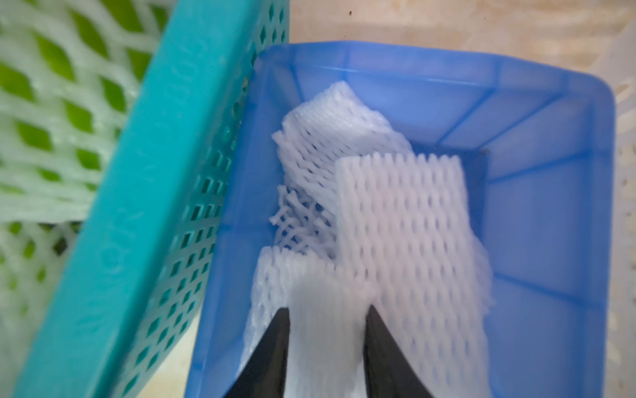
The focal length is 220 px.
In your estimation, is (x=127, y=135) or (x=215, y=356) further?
(x=215, y=356)

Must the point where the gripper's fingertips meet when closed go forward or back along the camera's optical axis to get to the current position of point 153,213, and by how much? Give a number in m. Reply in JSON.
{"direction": "back", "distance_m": 0.047}

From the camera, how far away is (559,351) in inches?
3.09

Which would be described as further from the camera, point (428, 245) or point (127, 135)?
point (428, 245)

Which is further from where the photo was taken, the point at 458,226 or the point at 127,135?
the point at 458,226

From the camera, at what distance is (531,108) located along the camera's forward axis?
92mm

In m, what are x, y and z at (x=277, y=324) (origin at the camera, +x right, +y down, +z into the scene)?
(-0.016, 0.045, 0.083)

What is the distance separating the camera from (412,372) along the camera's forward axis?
0.065 m

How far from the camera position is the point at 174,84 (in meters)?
0.051

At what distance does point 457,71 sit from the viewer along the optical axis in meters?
0.089

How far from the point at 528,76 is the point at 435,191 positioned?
0.172ft

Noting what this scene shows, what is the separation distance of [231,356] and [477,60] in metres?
0.149

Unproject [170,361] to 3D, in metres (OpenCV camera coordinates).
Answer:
(-0.095, 0.098, 0.142)

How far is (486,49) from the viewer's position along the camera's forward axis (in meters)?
0.148

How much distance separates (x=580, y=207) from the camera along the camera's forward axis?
7.9 centimetres

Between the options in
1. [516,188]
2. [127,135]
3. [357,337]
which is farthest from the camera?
[516,188]

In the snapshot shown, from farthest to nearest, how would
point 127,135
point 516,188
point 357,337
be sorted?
1. point 516,188
2. point 357,337
3. point 127,135

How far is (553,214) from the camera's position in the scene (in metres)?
0.087

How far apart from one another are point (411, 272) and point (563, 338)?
2.04 inches

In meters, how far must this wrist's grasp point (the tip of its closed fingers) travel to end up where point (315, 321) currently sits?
0.013

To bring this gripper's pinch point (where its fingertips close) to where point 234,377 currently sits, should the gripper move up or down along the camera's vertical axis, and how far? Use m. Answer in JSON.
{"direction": "down", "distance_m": 0.021}

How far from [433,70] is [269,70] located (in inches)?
2.60

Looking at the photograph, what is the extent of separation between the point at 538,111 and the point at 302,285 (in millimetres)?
117

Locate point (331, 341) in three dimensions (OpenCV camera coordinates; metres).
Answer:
(0.004, 0.050, 0.081)

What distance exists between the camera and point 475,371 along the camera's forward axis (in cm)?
9.2

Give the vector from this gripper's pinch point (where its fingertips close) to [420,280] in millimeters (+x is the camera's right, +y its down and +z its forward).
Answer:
(42, -17, 1)

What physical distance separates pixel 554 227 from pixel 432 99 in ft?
0.219
